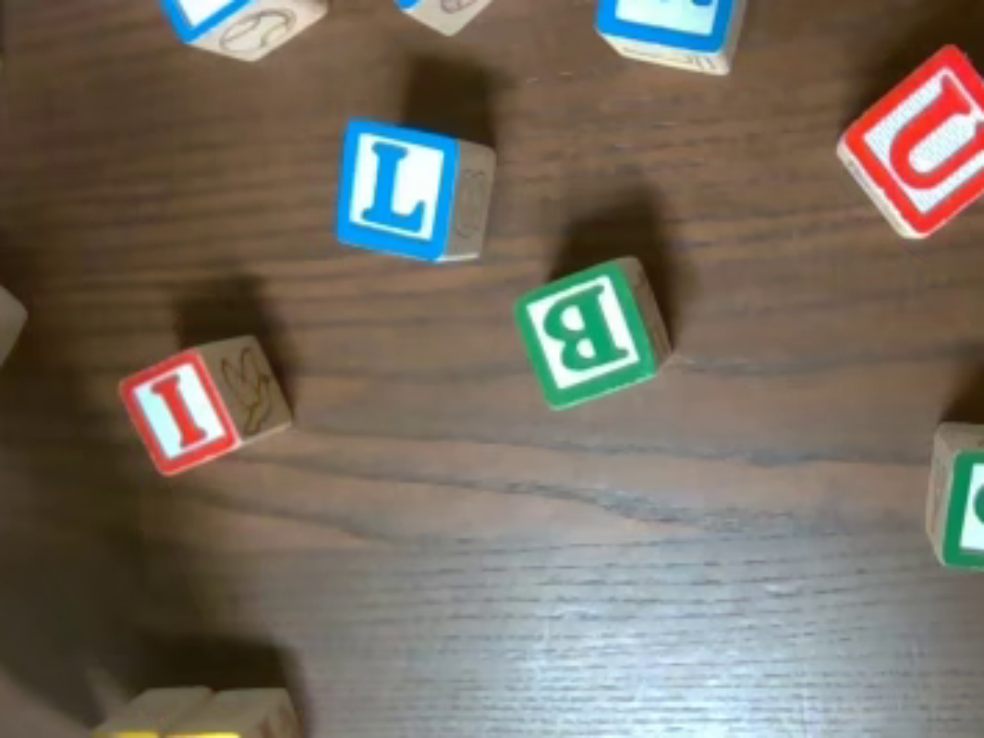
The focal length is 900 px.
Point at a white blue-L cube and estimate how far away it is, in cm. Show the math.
Pixel: (414, 178)
Edges: (402, 256), (424, 134)
Size in the image = sqrt((424 - 402)^2 + (256 - 134)^2) = 124 px
True size: about 3.0 cm
Distance = focal length * true size / size in the image = 900 * 3.0 / 124 = 21.8 cm
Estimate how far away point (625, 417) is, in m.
0.259
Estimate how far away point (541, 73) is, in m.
0.237
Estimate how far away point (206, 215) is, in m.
0.267
